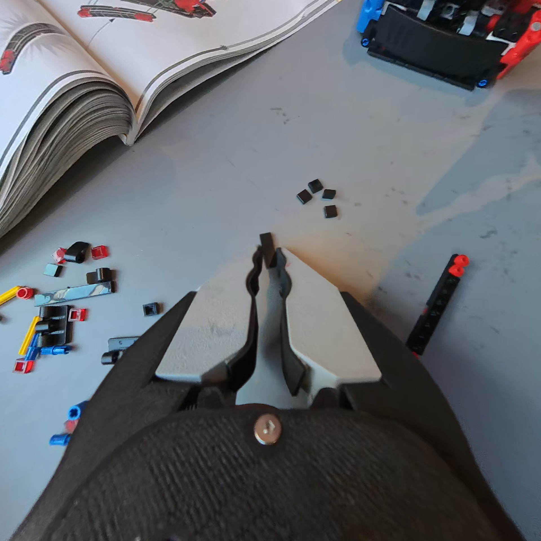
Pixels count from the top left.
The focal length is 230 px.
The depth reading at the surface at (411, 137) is 17.2 centimeters.
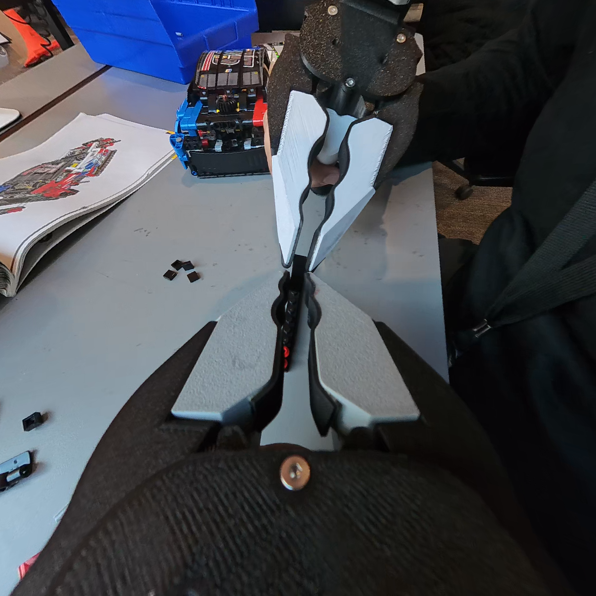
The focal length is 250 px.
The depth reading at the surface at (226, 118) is 25.0 centimeters.
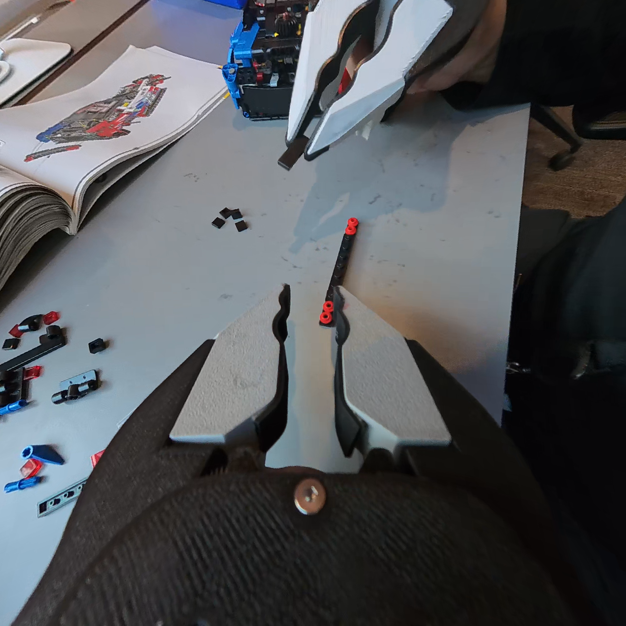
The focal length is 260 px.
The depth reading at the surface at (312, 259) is 19.7 centimeters.
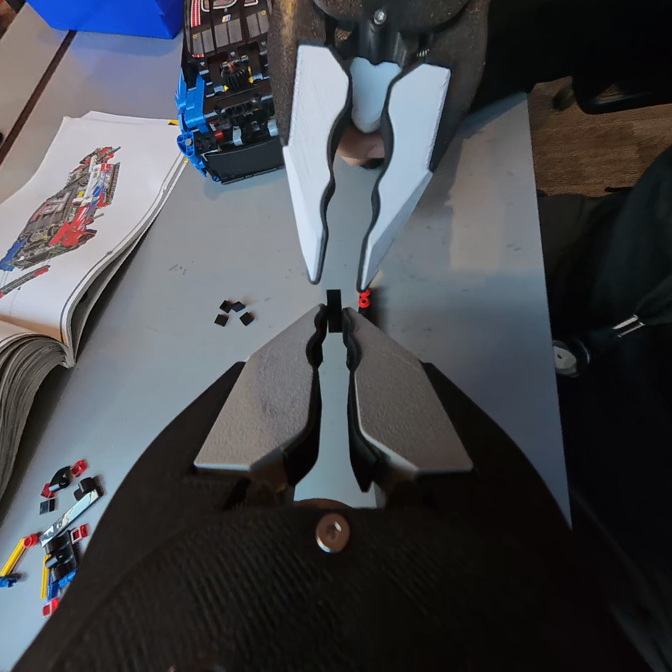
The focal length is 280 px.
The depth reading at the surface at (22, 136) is 35.8 centimeters.
